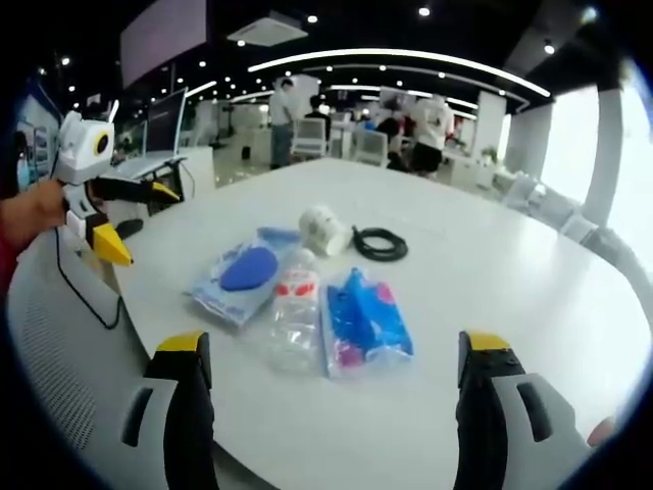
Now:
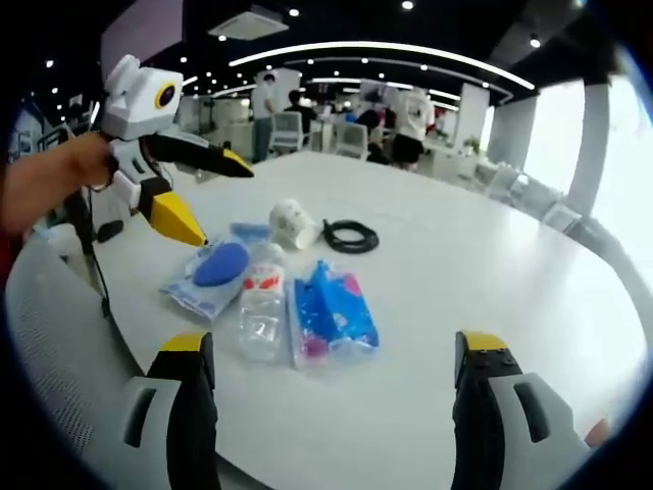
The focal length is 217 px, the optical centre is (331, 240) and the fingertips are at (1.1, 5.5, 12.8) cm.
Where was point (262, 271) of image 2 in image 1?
[296, 277]
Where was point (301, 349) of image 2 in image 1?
[336, 358]
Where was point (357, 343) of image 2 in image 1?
[395, 352]
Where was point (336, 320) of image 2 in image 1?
[373, 328]
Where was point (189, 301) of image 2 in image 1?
[215, 305]
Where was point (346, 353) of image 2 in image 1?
[382, 362]
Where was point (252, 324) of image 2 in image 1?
[287, 331]
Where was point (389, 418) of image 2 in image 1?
[423, 426]
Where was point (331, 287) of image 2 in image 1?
[365, 295]
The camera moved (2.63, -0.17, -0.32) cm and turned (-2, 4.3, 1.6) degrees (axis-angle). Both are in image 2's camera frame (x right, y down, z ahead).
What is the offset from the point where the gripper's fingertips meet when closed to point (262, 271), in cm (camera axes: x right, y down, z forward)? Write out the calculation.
Match in image 1: (296, 277)
Lens distortion: too large to triangulate
Depth by eye ≈ 26.1 cm
Right of the camera ≈ -8.6 cm
Down from the camera ≈ 3.8 cm
From the fingertips = (right, down, depth) − fingertips = (-8.6, 3.8, 26.1) − (1.1, 5.5, 12.8) = (-9.7, -1.7, 13.3) cm
If I closed now, would that point be between the fingertips? no
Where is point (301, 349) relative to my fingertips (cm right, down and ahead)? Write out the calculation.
Match in image 1: (336, 358)
Lens distortion: too large to triangulate
Depth by eye ≈ 22.2 cm
Right of the camera ≈ -3.4 cm
Down from the camera ≈ 12.3 cm
From the fingertips = (right, down, depth) − fingertips = (-3.4, 12.3, 22.2) − (1.1, 5.5, 12.8) = (-4.5, 6.8, 9.4) cm
If I closed now, would that point be between the fingertips? no
